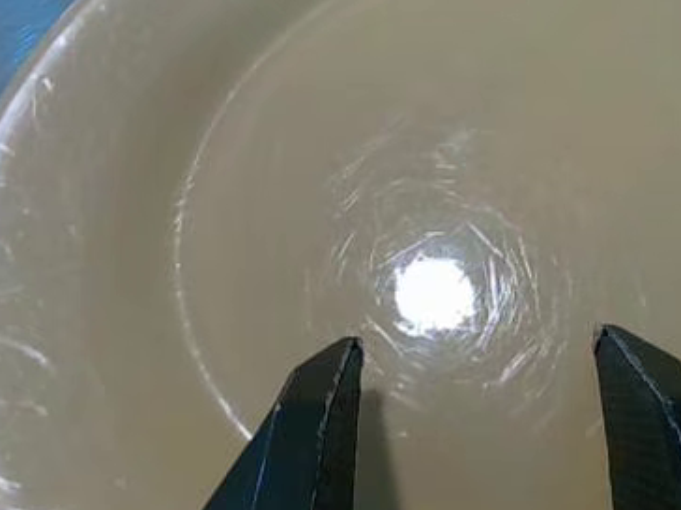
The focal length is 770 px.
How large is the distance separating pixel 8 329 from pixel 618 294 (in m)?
0.093

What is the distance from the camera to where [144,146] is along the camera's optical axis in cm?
14.0

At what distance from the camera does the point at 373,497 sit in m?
0.105

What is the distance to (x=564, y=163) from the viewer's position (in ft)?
0.410

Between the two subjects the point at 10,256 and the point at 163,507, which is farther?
the point at 10,256

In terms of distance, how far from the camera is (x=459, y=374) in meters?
0.111

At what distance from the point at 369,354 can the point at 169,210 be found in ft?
0.151

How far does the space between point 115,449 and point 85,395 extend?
0.033ft

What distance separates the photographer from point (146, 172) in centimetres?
13.8

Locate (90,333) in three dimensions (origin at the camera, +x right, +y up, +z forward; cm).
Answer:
(-3.8, -1.2, 12.1)

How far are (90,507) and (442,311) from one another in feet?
0.184

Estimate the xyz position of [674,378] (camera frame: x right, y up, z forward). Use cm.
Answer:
(3.8, -1.4, 8.3)

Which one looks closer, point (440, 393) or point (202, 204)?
point (440, 393)

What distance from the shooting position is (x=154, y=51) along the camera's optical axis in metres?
0.151

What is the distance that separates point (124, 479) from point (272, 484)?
0.038 meters

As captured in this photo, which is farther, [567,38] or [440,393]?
[567,38]

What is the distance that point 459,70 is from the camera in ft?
0.460

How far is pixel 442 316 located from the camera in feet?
0.381

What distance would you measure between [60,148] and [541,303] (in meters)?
0.087

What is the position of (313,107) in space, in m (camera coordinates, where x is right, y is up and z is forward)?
(-0.005, 0.027, 0.143)

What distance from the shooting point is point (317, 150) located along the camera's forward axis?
0.137 m
